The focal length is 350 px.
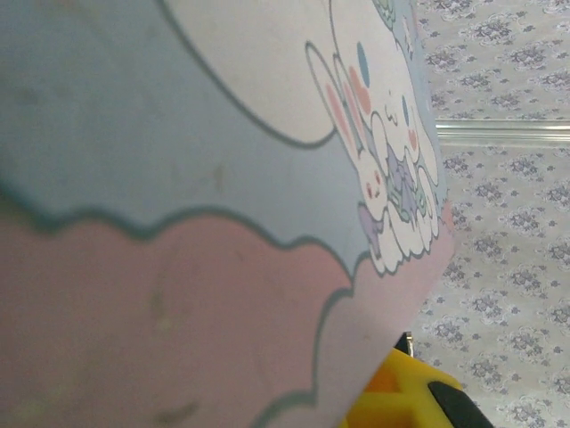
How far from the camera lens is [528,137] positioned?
71.4 centimetres

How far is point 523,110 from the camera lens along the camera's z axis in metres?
0.681

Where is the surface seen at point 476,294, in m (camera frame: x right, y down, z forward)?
(0.361, 0.154, 0.667)

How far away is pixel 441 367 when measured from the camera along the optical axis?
25.36 inches

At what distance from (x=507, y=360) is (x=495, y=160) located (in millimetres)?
394

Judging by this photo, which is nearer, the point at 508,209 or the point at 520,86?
the point at 520,86

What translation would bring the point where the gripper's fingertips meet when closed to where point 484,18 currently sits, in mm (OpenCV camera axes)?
(286, -323, 415)

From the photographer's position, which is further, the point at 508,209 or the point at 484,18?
the point at 508,209

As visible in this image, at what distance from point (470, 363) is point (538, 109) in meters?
0.503

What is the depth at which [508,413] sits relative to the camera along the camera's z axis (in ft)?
1.963

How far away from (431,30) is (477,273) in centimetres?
44.9

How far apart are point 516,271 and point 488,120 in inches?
12.35

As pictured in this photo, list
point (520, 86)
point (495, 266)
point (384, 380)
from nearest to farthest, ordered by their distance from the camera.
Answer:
point (384, 380), point (520, 86), point (495, 266)

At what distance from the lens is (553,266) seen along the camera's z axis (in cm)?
64.9

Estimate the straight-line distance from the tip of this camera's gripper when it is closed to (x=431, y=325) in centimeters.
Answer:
66.3

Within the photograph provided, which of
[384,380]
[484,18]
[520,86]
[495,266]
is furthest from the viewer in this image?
[495,266]

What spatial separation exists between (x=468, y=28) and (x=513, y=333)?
531mm

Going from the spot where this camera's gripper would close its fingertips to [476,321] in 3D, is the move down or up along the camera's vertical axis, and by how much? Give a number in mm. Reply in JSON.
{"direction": "down", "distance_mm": 166}

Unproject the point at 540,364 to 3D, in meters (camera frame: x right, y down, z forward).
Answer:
(0.442, 0.263, 0.609)

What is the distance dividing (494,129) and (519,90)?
0.357 ft

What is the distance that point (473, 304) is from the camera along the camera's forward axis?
664mm

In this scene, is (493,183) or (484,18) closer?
(484,18)

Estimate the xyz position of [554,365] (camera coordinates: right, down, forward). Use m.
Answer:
(0.463, 0.262, 0.603)

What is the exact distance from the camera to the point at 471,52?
57.1 cm

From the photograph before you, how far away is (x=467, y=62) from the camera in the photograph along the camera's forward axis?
1.946 feet

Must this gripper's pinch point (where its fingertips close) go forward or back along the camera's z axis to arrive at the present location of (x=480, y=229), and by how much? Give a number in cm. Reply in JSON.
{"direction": "forward", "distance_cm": 60.8}

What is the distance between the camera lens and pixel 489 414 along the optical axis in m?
0.604
